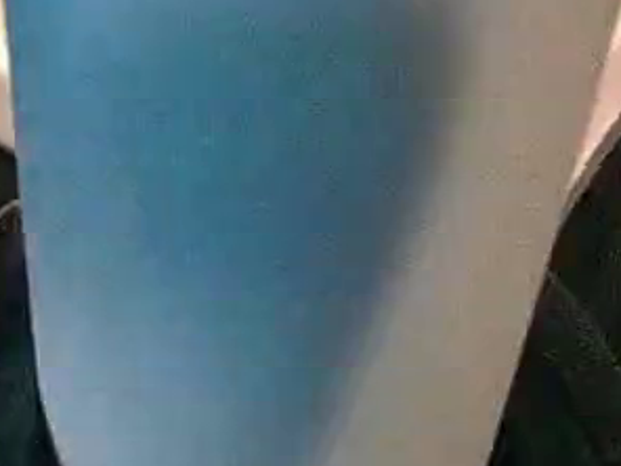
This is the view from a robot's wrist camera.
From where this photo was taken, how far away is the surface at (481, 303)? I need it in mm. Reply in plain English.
64mm from the camera.

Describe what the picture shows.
A blurry close-up of a smooth surface that is blue on the left and greyish beige on the right, with dark areas along both sides.

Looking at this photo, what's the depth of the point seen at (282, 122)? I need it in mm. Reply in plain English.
The point seen at (282, 122) sits about 51mm away.

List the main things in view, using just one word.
Panel

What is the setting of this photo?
The setting is unclear, because a close-up surface fills most of the view.

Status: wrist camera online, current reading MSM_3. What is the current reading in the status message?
It is MSM_3.

